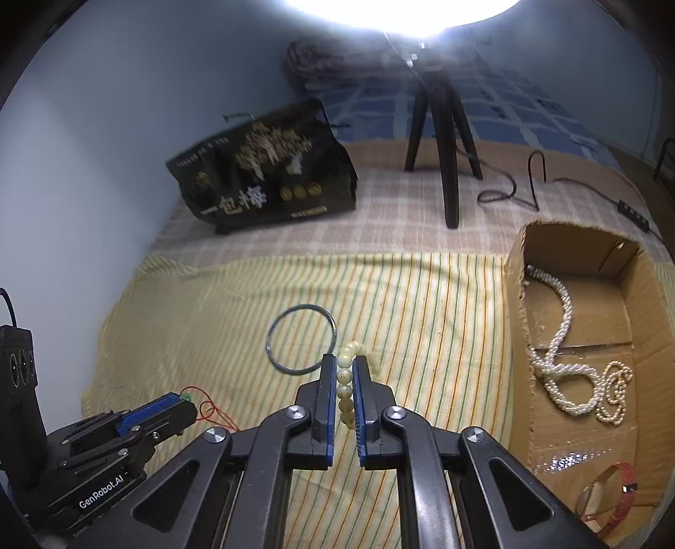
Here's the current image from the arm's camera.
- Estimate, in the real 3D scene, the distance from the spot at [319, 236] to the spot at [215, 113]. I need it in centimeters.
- It's about 56.7 cm.
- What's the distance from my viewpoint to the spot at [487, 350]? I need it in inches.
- Roughly 7.3 in from the viewpoint.
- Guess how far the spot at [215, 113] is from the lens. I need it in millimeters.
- Approximately 521 mm.
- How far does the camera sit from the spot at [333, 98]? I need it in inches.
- Its depth is about 26.7 in.
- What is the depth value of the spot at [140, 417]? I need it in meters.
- About 0.117 m from the camera.
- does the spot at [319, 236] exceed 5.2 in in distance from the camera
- Yep.
